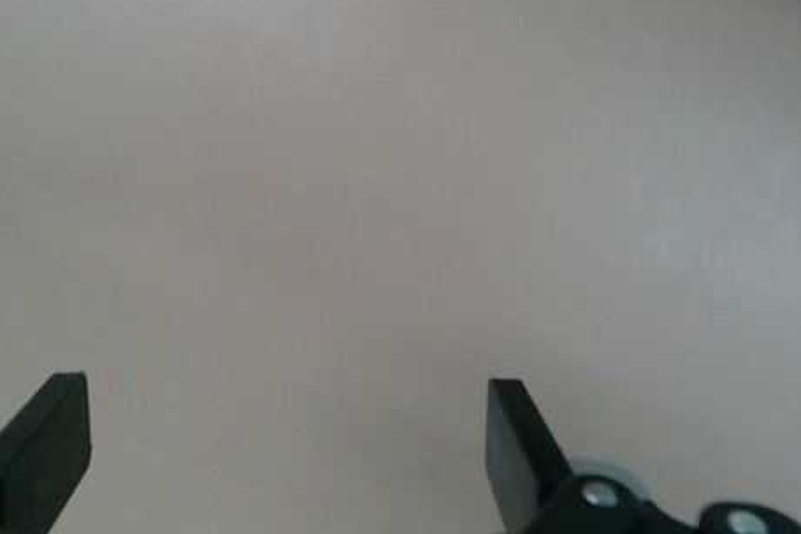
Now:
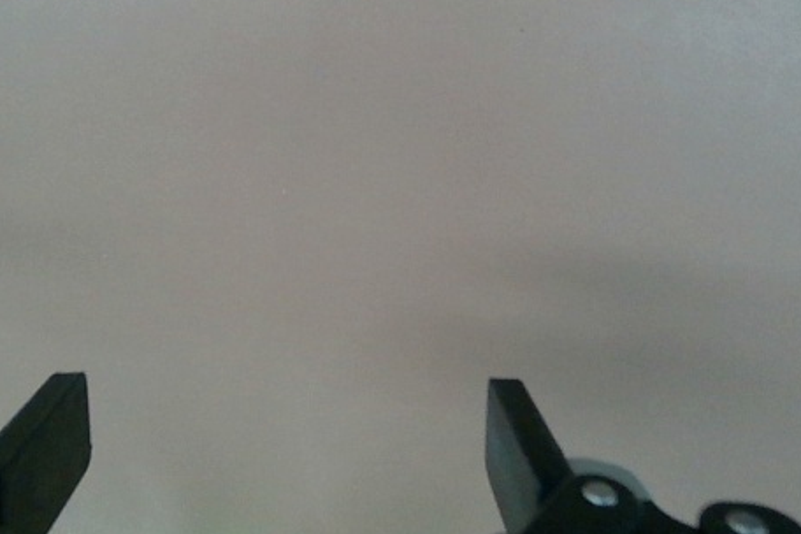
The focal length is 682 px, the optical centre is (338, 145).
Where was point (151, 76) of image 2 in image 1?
[135, 153]
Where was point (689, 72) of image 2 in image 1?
[715, 326]
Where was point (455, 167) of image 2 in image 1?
[437, 353]
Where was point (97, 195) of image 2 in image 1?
[31, 264]
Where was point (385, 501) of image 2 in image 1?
out of view
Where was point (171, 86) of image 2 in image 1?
[153, 171]
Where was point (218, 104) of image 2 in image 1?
[198, 206]
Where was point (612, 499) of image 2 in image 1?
on the gripper
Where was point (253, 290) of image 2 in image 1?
[172, 422]
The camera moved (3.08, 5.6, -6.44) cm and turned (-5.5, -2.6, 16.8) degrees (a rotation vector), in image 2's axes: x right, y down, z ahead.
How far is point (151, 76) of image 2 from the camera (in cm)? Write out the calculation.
In image 1: (135, 153)
Lens distortion: small
Without the rotation = (135, 153) rotated by (5.5, 2.6, -16.8) degrees = (169, 142)
Shift in y = 142 - 76 = 66 px
Pixels from centre = 142 - 145 = -3 px
Depth = (focal length * move down - pixels from centre * move ahead) / shift = (682 * 5.6 - (-3) * (-6.44)) / 66 = (3819.2 - 19.32) / 66 = 3799.88 / 66 = 57.6 cm
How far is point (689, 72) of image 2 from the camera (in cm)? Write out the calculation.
In image 1: (715, 326)
Lens distortion: small
Without the rotation = (715, 326) rotated by (5.5, 2.6, -16.8) degrees = (779, 141)
Shift in x = 779 - 689 = 90 px
Pixels from centre = 779 - 338 = 441 px
Depth = (focal length * move right - pixels from centre * move ahead) / shift = (682 * 3.08 - 441 * (-6.44)) / 90 = (2100.56 - (-2840.04)) / 90 = 4940.6 / 90 = 54.9 cm
